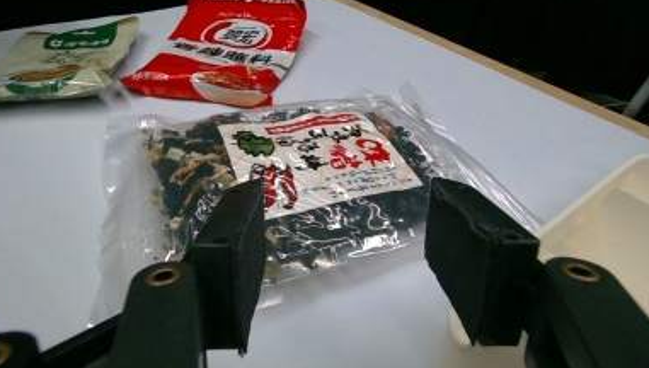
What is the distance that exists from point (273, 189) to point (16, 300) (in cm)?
15.0

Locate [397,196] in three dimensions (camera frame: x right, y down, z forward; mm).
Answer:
(48, 8, 245)

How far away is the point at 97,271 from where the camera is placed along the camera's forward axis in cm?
20.9

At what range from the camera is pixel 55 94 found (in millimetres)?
314

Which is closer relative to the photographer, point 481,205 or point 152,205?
point 481,205

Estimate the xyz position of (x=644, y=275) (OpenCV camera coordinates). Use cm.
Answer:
(17.1, 4.9, 20.1)

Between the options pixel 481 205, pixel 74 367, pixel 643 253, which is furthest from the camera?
pixel 643 253

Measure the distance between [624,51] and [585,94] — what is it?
238mm

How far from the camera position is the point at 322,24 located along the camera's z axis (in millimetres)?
516

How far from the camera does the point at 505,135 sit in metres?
0.344

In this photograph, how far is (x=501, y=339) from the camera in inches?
3.00

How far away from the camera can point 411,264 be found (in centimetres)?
22.9

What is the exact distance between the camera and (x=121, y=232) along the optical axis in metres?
0.222

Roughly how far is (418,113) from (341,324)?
0.225 metres

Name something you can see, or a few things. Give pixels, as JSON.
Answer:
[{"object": "clear bag", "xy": [295, 181]}]

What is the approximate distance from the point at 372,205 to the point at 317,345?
0.089 metres

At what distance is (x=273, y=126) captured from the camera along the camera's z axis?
289 mm

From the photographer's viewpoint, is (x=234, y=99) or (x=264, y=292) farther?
(x=234, y=99)
